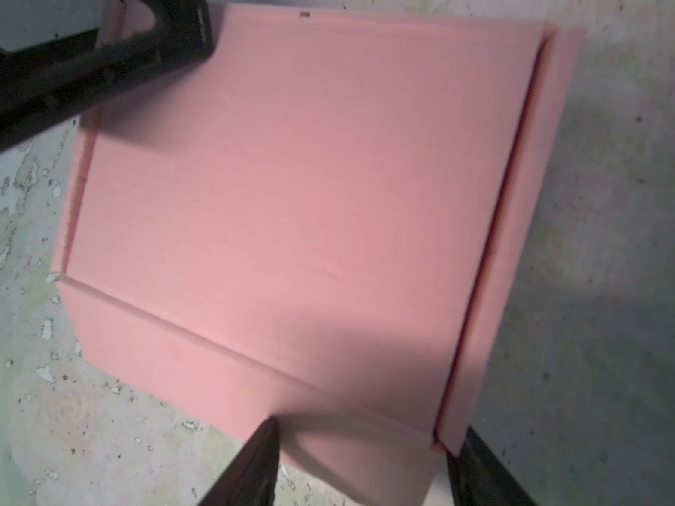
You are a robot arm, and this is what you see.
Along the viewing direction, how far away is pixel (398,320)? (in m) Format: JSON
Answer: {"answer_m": 0.074}
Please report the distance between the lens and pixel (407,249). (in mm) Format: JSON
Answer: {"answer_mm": 74}
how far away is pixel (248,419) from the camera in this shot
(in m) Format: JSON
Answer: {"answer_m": 0.099}
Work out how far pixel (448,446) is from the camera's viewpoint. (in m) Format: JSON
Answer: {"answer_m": 0.071}
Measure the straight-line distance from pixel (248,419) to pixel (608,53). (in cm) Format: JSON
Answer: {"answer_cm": 17.2}
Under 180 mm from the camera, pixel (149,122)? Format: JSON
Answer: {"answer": true}
